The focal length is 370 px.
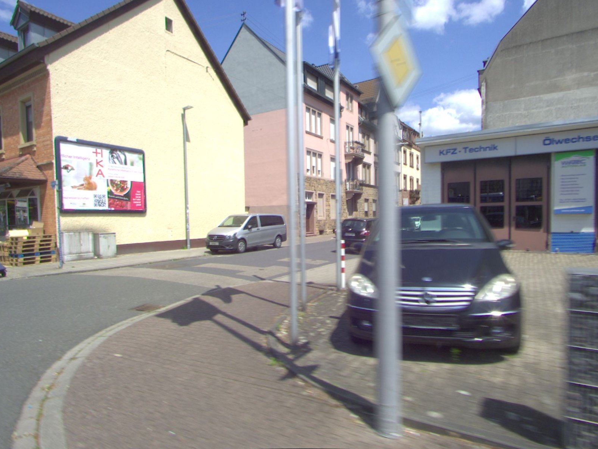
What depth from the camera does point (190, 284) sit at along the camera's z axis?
9.27 m

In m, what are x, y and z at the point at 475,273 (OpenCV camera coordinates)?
(1.74, 0.46, 3.60)

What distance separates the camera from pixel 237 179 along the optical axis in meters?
23.0

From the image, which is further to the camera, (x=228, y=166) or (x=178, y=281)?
(x=228, y=166)

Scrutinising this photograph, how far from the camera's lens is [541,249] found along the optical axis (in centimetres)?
1220

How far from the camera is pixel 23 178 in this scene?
13729 millimetres

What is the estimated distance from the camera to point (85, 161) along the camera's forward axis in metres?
15.1

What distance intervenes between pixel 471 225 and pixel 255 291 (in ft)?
14.4

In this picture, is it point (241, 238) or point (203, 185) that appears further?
point (203, 185)

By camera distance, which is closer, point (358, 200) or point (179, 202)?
point (179, 202)

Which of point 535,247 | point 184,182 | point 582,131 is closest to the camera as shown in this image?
point 582,131

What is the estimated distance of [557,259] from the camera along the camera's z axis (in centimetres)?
1078

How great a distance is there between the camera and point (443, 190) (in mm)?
13858

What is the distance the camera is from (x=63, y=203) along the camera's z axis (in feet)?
46.7

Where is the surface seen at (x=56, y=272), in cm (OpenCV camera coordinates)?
(-792, 151, 1201)

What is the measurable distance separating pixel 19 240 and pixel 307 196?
12576mm

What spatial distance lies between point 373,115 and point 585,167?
12.4 meters

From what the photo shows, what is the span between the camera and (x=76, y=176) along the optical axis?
1475cm

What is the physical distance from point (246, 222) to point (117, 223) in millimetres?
5700

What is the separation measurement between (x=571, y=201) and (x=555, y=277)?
489 centimetres

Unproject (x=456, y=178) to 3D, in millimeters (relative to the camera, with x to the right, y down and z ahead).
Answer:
(5840, -1630, 13557)

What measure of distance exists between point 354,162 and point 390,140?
35.8m

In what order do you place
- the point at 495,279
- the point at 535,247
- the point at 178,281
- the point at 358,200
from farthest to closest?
the point at 358,200, the point at 535,247, the point at 178,281, the point at 495,279
